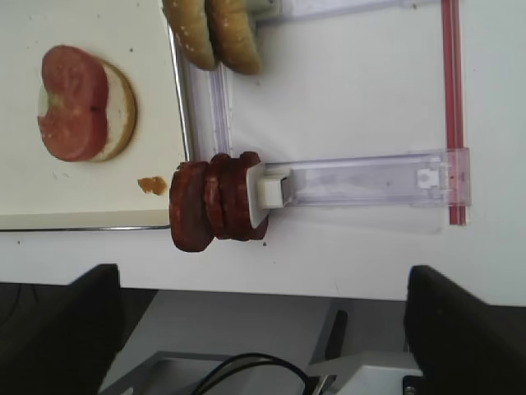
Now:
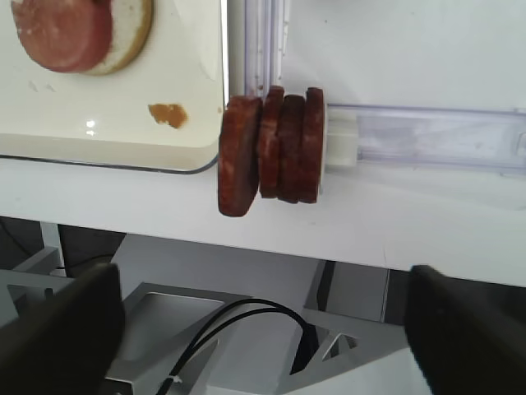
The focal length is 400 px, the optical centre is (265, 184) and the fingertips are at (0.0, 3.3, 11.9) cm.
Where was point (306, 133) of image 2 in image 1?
[239, 183]
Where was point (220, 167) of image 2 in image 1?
[171, 211]
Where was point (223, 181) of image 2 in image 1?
[173, 221]
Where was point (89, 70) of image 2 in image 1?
[92, 158]
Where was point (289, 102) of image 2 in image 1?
[229, 163]
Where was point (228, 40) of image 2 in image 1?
[188, 125]
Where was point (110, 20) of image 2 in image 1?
[106, 122]
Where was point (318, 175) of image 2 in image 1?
[249, 213]
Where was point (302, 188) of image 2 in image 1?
[241, 225]
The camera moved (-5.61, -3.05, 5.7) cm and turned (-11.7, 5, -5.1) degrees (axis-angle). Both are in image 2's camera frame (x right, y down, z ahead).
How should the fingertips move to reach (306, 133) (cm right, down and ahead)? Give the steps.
In image 1: (239, 183)
Lens distortion: small
With the camera's turn undone = (239, 183) rotated by (11.7, -5, 5.1) degrees = (207, 96)
Parallax in x = 207 - 306 = -99 px
Pixels from centre = 207 - 265 = -58 px
Depth = (focal length * move right - pixels from centre * move ahead) / parallax = (400 * (-5.61) - (-58) * 5.7) / (-99) = (-2244 - (-330.6)) / (-99) = -1913.4 / (-99) = 19.3 cm
Right of the camera = (x - centre x) * depth / focal length = (306 - 265) * 19.3 / 400 = 2.0 cm
Down from the camera = (y - centre y) * depth / focal length = (133 - 184) * 19.3 / 400 = -2.5 cm
Offset = (right, down, depth) - fingertips = (2.0, -2.5, 19.3) - (0.0, 3.3, 11.9) = (2.0, -5.8, 7.4) cm
Between the fingers? no
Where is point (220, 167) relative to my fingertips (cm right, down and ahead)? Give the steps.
In image 1: (171, 211)
Lens distortion: small
With the camera's turn undone = (171, 211) rotated by (11.7, -5, 5.1) degrees = (134, 118)
Parallax in x = 134 - 220 = -86 px
Pixels from centre = 134 - 265 = -131 px
Depth = (focal length * move right - pixels from centre * move ahead) / parallax = (400 * (-5.61) - (-131) * 5.7) / (-86) = (-2244 - (-746.7)) / (-86) = -1497.3 / (-86) = 17.4 cm
Right of the camera = (x - centre x) * depth / focal length = (220 - 265) * 17.4 / 400 = -2.0 cm
Down from the camera = (y - centre y) * depth / focal length = (167 - 184) * 17.4 / 400 = -0.7 cm
Offset = (right, down, depth) - fingertips = (-2.0, -0.7, 17.4) - (0.0, 3.3, 11.9) = (-2.0, -4.0, 5.5) cm
Between the fingers? no
